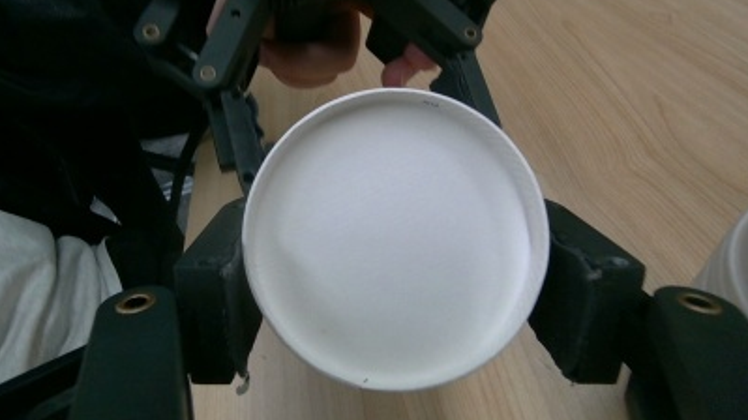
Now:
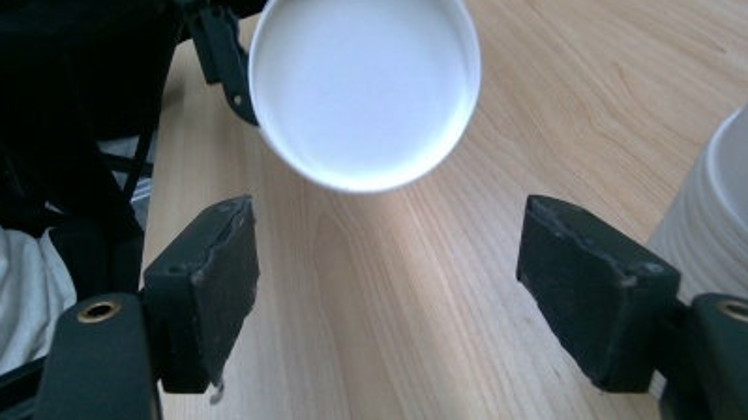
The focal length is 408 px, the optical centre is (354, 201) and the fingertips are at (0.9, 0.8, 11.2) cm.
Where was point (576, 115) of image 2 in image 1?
[610, 151]
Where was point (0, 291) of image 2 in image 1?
[52, 299]
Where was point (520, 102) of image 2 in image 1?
[552, 135]
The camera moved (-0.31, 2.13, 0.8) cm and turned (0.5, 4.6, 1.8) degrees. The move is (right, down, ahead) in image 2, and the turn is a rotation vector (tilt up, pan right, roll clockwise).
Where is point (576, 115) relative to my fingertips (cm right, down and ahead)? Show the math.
Match in image 1: (610, 151)
Lens distortion: small
Corrected for the turn = (610, 151) rotated by (-0.5, -4.6, -1.8) degrees = (565, 150)
Disparity in y = 150 - 115 = 35 px
Pixels from centre = 150 - 201 = -51 px
Depth = (focal length * move down - pixels from centre * move ahead) / disparity = (408 * 2.13 - (-51) * 0.8) / 35 = (869.04 - (-40.8)) / 35 = 909.84 / 35 = 26.0 cm
Right of the camera: about 14.3 cm
Down from the camera: about -5.5 cm
Offset = (right, down, depth) - fingertips = (14.3, -5.5, 26.0) - (0.9, 0.8, 11.2) = (13.4, -6.3, 14.8) cm
Would closing now pinch that exact spot? no
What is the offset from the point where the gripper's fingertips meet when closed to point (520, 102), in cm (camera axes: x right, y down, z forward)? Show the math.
Match in image 1: (552, 135)
Lens distortion: small
Corrected for the turn = (552, 135) rotated by (-0.5, -4.6, -1.8) degrees = (511, 135)
Disparity in y = 135 - 102 = 33 px
Pixels from centre = 135 - 201 = -66 px
Depth = (focal length * move down - pixels from centre * move ahead) / disparity = (408 * 2.13 - (-66) * 0.8) / 33 = (869.04 - (-52.8)) / 33 = 921.84 / 33 = 27.9 cm
Right of the camera = (x - centre x) * depth / focal length = (520 - 354) * 27.9 / 408 = 11.4 cm
Down from the camera = (y - centre y) * depth / focal length = (102 - 201) * 27.9 / 408 = -6.8 cm
Offset = (right, down, depth) - fingertips = (11.4, -6.8, 27.9) - (0.9, 0.8, 11.2) = (10.5, -7.6, 16.7) cm
Would closing now pinch that exact spot? no
